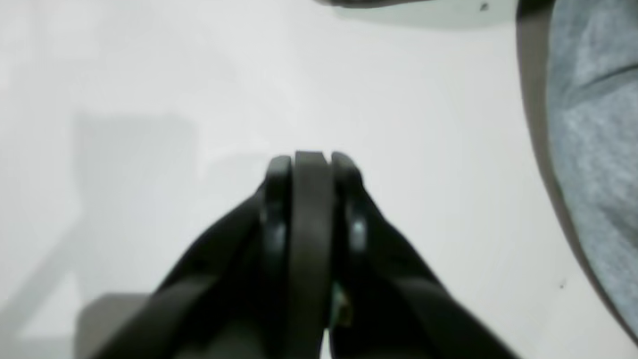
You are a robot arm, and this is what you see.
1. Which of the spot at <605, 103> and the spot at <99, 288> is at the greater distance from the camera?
The spot at <605, 103>.
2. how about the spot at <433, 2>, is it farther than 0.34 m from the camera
No.
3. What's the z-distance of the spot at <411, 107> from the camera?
0.186 m.
